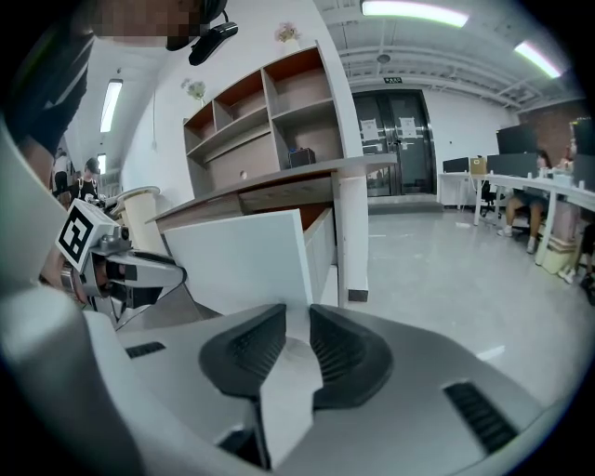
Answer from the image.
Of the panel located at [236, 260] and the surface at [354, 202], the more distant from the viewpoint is the surface at [354, 202].
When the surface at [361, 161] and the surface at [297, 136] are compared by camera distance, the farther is the surface at [297, 136].
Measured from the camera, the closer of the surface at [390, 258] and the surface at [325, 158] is the surface at [325, 158].
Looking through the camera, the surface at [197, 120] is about 60 cm away.
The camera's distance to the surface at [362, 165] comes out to 17 cm.
